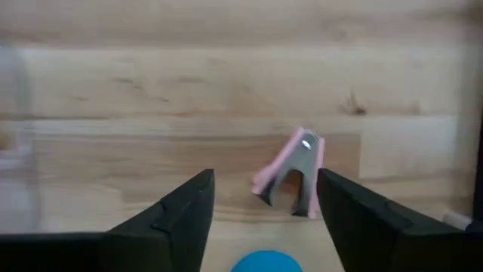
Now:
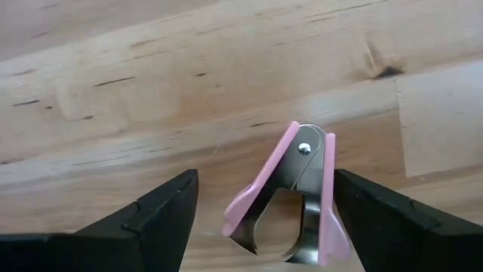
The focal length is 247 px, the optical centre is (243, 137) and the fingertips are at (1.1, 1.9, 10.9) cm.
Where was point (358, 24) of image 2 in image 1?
[347, 79]
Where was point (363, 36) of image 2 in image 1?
[349, 87]
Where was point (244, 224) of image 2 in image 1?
[266, 188]
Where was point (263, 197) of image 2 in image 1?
[278, 173]
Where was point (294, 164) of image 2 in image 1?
[296, 154]
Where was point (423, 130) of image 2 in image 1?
[373, 150]
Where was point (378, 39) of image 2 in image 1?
[357, 90]
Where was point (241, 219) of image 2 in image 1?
[264, 185]
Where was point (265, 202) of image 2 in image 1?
[279, 177]
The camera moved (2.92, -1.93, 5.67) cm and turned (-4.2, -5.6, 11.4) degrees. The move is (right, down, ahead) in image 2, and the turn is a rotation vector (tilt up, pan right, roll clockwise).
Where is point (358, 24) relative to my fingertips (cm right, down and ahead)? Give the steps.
Same point in image 1: (347, 79)
Lens distortion: small
Without the rotation = (347, 79) rotated by (4.2, 5.6, -11.4) degrees = (363, 33)
Shift in y = 33 - 24 = 9 px, too small to triangulate
Depth by eye ≈ 9.3 cm
Right of the camera = (x - centre x) · depth / focal length = (358 - 243) · 9.3 / 247 = 4.3 cm
Down from the camera = (y - centre y) · depth / focal length = (24 - 137) · 9.3 / 247 = -4.3 cm
Offset = (right, down, depth) - fingertips = (4.3, -4.3, 9.3) - (1.1, 1.9, 10.9) = (3.2, -6.2, -1.6) cm
Between the fingers? no
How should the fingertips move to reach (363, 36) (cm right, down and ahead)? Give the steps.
Same point in image 1: (349, 87)
Lens distortion: small
Without the rotation = (349, 87) rotated by (4.2, 5.6, -11.4) degrees = (367, 41)
Shift in y = 41 - 36 = 5 px, too small to triangulate
Depth by eye ≈ 9.4 cm
Right of the camera = (x - centre x) · depth / focal length = (363 - 243) · 9.4 / 247 = 4.6 cm
Down from the camera = (y - centre y) · depth / focal length = (36 - 137) · 9.4 / 247 = -3.8 cm
Offset = (right, down, depth) - fingertips = (4.6, -3.8, 9.4) - (1.1, 1.9, 10.9) = (3.5, -5.7, -1.5) cm
Between the fingers? no
